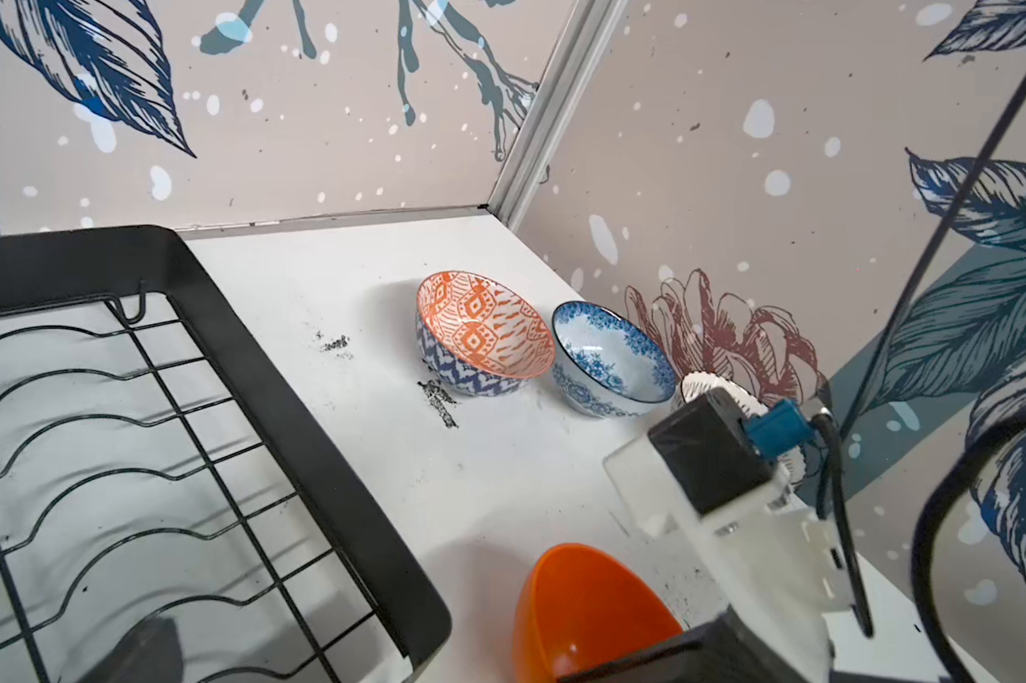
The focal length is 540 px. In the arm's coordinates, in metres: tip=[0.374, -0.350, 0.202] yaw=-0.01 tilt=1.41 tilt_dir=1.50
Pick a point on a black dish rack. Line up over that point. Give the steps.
Black dish rack: pixel (311, 436)
Going straight down, the gripper lands: below the picture
Error right in the picture: about -0.019 m
Error up in the picture: about 0.149 m
Picture right, in the arm's axes = (cos(yaw), sin(yaw)) = (cos(-0.01), sin(-0.01)) = (1.000, -0.010)
Picture up, in the arm's axes = (-sin(yaw), cos(yaw)) = (0.010, 1.000)
Move = error right * picture right + error up * picture up = -0.019 * (1.000, -0.010) + 0.149 * (0.010, 1.000) = (-0.018, 0.149) m
Target = tip + move = (0.374, -0.350) + (-0.018, 0.149) = (0.356, -0.201) m
Distance to move = sqrt((-0.018)^2 + 0.149^2) = 0.150 m
Already lined up (within 0.02 m)? 0.150 >= 0.02, so no
